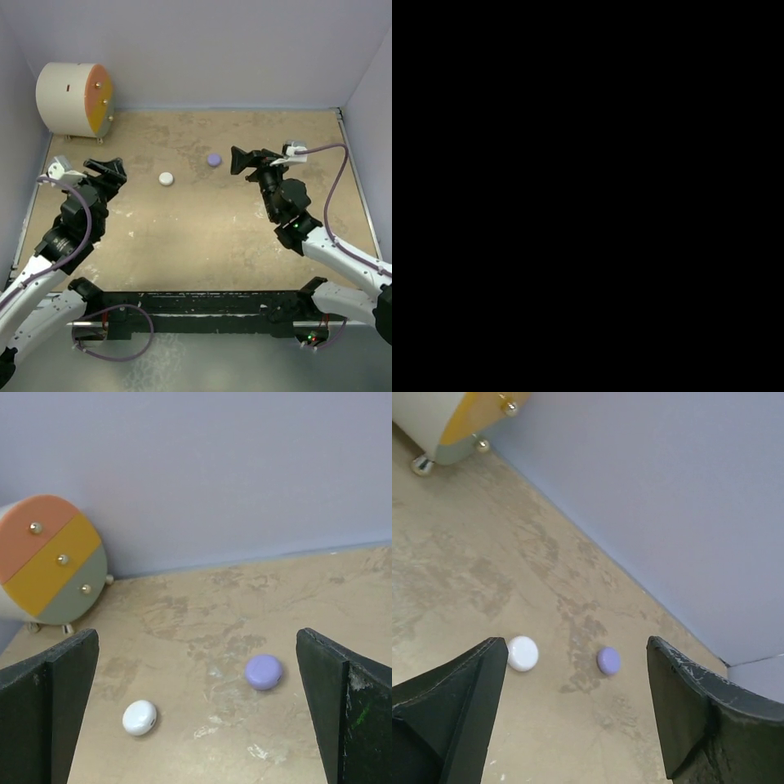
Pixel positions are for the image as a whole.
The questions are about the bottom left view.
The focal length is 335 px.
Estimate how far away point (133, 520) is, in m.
0.684
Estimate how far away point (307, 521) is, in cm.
57.8
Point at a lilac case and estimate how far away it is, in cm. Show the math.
Location: (263, 671)
Endpoints: (250, 685), (276, 658)
Apparent span = √((276 − 250)² + (685 − 658)²) = 37 px
Actual span ≈ 4.9 cm
Distance from the camera = focal length × actual span / apparent span = 335 × 4.9 / 37 = 44.4 cm
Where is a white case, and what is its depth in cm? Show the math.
Location: (140, 717)
Endpoints: (139, 700), (139, 736)
Apparent span = 736 − 700 = 36 px
Actual span ≈ 4.8 cm
Distance from the camera = focal length × actual span / apparent span = 335 × 4.8 / 36 = 44.7 cm
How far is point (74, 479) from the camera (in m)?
0.649
